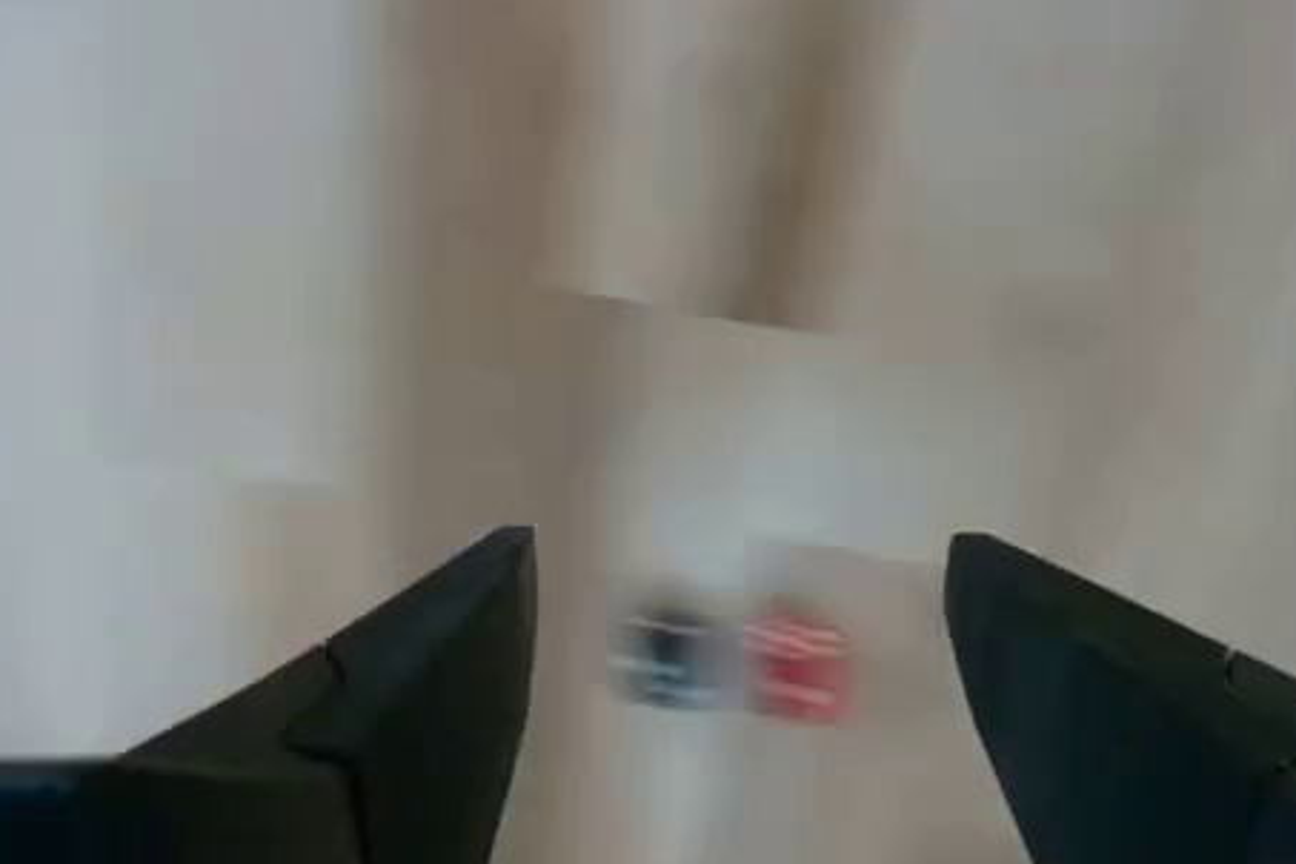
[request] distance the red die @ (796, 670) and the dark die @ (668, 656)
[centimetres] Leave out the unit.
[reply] 2.6
